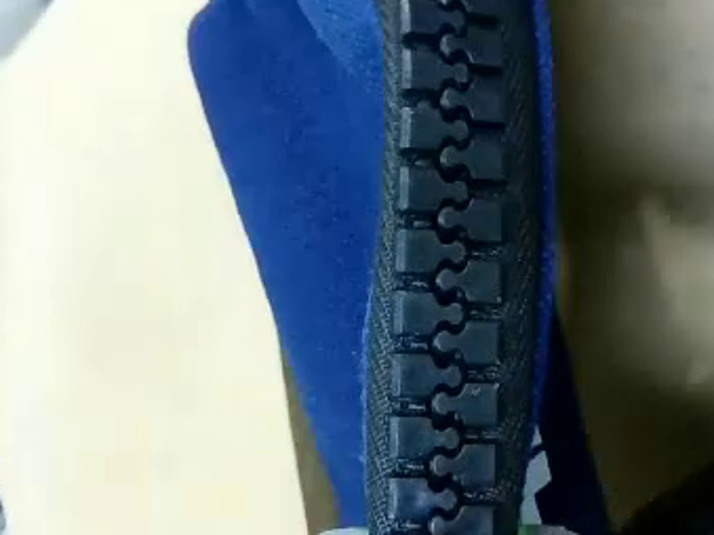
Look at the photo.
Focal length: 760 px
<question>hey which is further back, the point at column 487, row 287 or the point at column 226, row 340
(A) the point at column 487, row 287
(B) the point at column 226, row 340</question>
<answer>(B)</answer>
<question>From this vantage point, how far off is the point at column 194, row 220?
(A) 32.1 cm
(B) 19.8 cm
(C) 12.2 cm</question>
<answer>(B)</answer>
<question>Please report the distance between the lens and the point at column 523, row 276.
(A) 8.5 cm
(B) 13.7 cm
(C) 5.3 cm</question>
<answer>(A)</answer>
